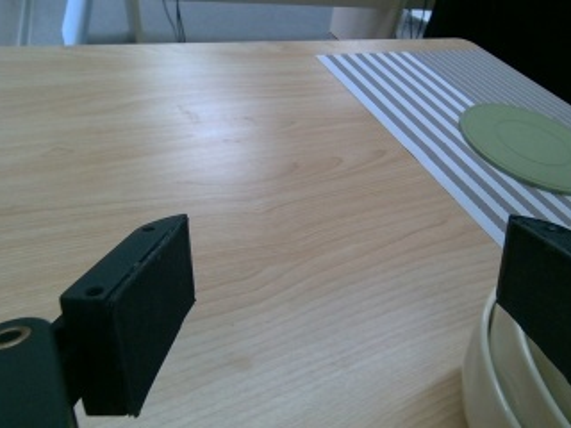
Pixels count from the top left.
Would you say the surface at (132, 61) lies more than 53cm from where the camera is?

Nope.

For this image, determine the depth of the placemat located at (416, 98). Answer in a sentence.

It's about 44.4cm away.

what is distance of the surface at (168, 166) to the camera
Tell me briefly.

About 30.9cm from the camera.

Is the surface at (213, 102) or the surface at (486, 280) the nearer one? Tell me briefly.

The surface at (486, 280), I think.

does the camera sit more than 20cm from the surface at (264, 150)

Yep.

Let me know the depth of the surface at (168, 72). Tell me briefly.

41.4cm or so.

